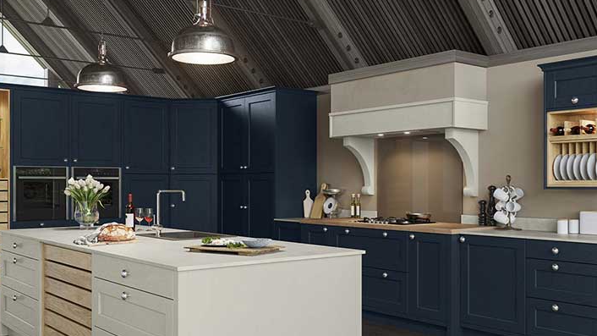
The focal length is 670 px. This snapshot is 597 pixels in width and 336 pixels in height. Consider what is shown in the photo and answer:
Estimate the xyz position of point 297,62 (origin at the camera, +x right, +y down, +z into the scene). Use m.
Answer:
(-0.01, -1.26, 8.04)

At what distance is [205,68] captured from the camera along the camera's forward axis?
953 centimetres

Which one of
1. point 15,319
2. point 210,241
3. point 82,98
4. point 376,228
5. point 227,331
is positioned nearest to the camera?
point 227,331

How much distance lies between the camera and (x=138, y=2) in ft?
29.8

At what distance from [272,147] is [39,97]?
262 cm

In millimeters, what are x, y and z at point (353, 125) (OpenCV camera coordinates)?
(544, -421, 6686)

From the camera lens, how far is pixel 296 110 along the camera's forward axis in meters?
7.71

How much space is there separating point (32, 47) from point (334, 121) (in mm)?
7194

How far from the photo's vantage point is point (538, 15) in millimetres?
5572

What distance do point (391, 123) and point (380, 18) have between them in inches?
46.7

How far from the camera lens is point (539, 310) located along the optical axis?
4944 mm

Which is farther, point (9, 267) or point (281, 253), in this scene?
point (9, 267)

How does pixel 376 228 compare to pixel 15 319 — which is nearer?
pixel 15 319

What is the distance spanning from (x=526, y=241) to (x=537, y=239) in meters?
0.11

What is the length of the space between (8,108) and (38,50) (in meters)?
4.94

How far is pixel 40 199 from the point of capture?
743 centimetres

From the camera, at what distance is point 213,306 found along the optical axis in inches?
130

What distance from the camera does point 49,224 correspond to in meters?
7.49

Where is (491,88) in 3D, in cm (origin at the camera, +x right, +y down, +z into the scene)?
(173, -71, 597)

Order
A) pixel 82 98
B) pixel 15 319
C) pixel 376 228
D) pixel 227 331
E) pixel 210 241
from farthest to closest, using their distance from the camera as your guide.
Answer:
pixel 82 98 → pixel 376 228 → pixel 15 319 → pixel 210 241 → pixel 227 331

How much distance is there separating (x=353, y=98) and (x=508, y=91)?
1543 mm

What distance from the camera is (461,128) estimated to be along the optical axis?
583 cm

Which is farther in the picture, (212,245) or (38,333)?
(38,333)
